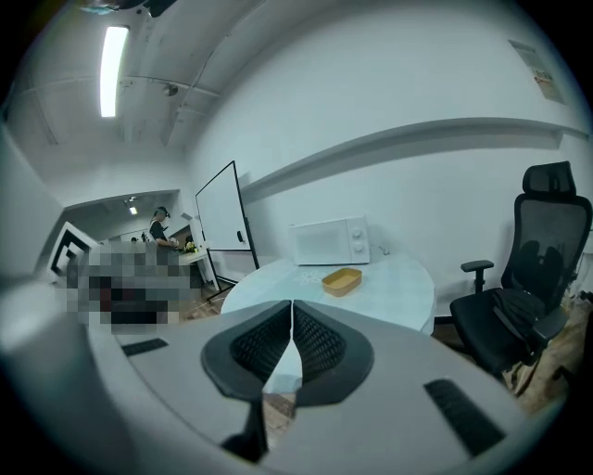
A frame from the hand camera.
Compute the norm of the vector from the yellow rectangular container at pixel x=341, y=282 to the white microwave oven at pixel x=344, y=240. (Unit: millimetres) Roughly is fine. 223 mm
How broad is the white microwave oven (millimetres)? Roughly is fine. 239 mm
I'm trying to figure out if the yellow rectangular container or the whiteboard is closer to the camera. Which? the yellow rectangular container
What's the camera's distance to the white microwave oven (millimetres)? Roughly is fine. 703 mm
